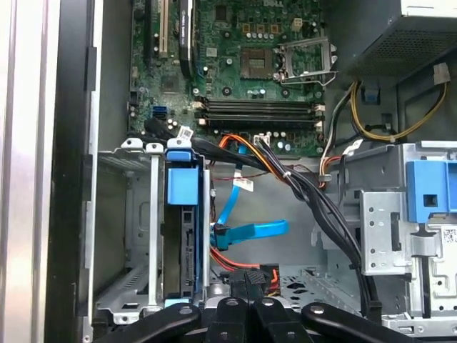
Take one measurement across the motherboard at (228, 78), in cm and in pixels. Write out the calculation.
Physical size ≈ 23.6 cm
Endpoints: (131, 78), (320, 78)
Size in the image = 320 − 131 = 189 px
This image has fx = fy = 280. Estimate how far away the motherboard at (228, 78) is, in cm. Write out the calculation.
Depth = focal length × physical size / size in the image = 280 × 23.6 / 189 = 35.0 cm
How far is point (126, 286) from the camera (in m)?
0.25
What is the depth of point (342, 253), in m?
0.32
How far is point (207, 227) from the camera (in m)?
0.21
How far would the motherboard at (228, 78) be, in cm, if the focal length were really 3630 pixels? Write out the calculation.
Depth = focal length × physical size / size in the image = 3630 × 23.6 / 189 = 453.3 cm
